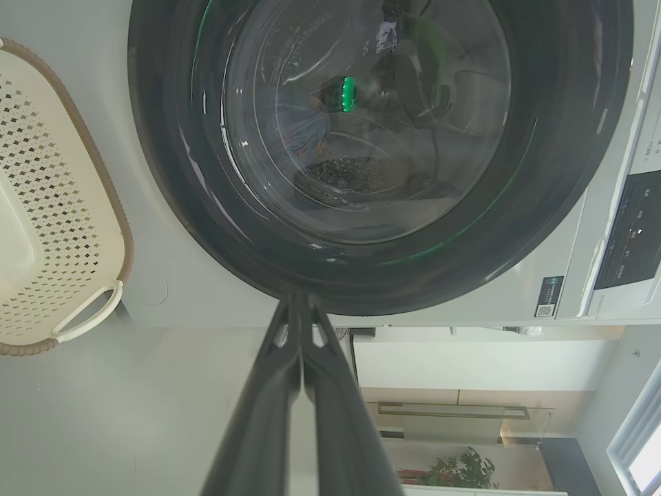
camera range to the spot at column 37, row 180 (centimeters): 36.7
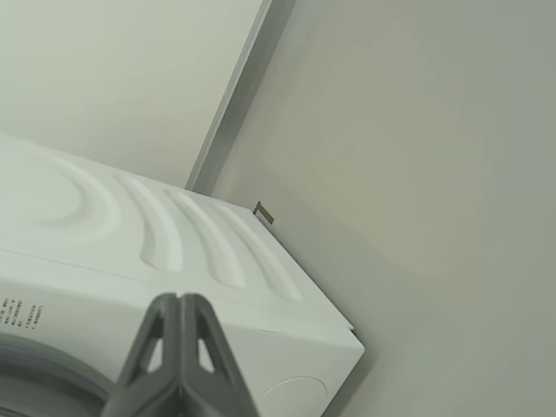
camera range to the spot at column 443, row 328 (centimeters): 59.1
